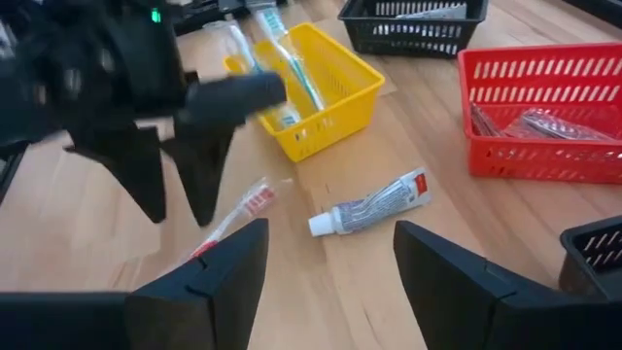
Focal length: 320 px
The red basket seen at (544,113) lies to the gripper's right.
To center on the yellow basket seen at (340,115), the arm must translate right.
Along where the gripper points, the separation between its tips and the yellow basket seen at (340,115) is 189 millimeters.
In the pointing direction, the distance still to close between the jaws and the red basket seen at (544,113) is 191 millimeters.
